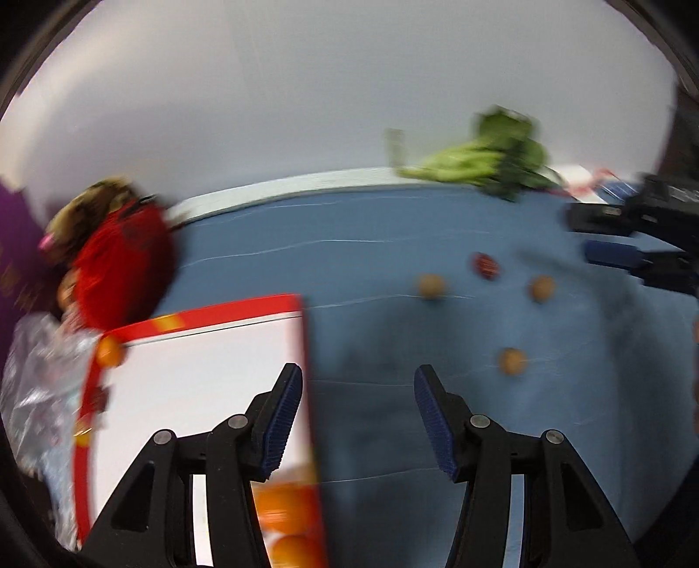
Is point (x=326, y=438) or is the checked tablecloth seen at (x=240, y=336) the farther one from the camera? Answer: no checked tablecloth in this image
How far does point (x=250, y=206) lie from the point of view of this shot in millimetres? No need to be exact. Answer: approx. 319 mm
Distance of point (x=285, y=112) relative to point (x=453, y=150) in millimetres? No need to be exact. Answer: approx. 226 mm
